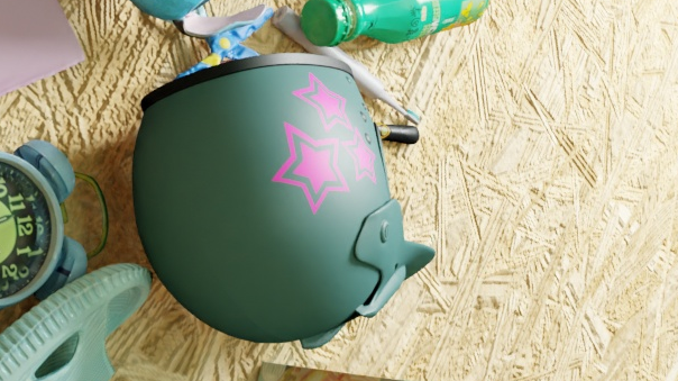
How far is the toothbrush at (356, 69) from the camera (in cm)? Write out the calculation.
Edge pixels: (275, 11), (417, 123)
Actual size across the view ~ 16.3 cm
Size in the image = sqrt((417 - 275)**2 + (123 - 11)**2) = 181 px
Focal length ~ 1030 px
Distance from the camera = focal length * actual size / size in the image = 1030 * 16.3 / 181 = 92.8 cm
